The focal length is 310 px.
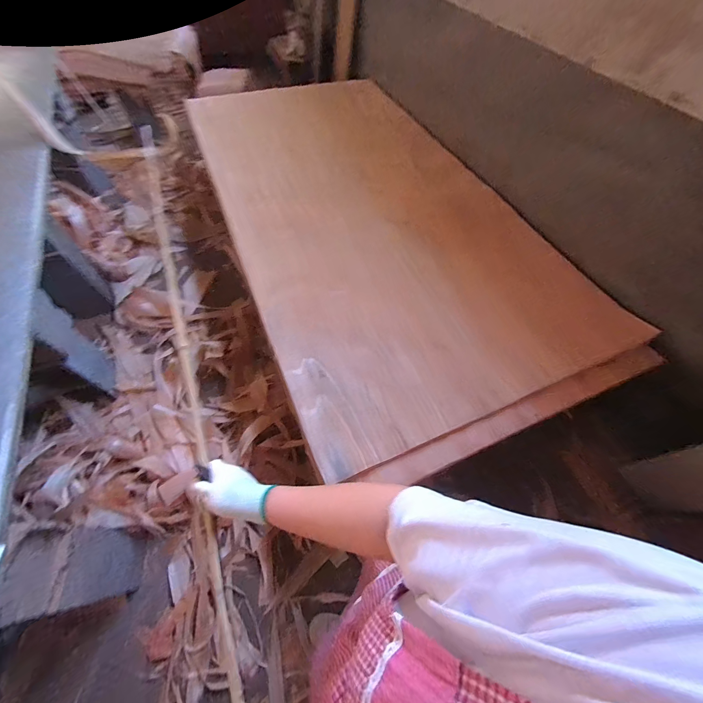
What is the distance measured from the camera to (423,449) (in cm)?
92.3

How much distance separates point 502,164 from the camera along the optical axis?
160.6 cm

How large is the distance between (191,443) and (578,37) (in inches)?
91.04

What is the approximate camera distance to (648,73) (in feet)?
3.366

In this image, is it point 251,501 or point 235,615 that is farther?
point 235,615

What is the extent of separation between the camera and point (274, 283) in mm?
1193

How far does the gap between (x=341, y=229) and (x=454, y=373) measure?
903 mm

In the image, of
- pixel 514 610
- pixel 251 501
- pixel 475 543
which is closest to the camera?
pixel 514 610

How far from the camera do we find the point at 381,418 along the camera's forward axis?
956mm

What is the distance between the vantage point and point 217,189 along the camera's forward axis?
1.582 meters

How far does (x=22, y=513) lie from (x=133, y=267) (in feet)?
5.180

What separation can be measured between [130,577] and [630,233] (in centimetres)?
219.7

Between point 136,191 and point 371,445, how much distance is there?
246.4cm

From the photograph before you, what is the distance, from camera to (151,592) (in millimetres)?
1164

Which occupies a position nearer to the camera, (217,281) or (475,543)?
(475,543)

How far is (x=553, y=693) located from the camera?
5.52 inches

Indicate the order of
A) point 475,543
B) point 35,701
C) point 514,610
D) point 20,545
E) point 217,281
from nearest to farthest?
point 514,610 → point 475,543 → point 20,545 → point 35,701 → point 217,281

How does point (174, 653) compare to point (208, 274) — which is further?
point (208, 274)

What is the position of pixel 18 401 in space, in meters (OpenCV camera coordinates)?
(-0.718, 0.107, 0.661)

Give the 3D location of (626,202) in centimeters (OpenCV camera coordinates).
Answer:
(96.1, -52.2, 107.0)

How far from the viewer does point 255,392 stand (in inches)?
55.61

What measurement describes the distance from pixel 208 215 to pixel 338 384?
6.444 feet

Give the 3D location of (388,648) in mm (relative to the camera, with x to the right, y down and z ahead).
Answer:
(29, 231, 239)
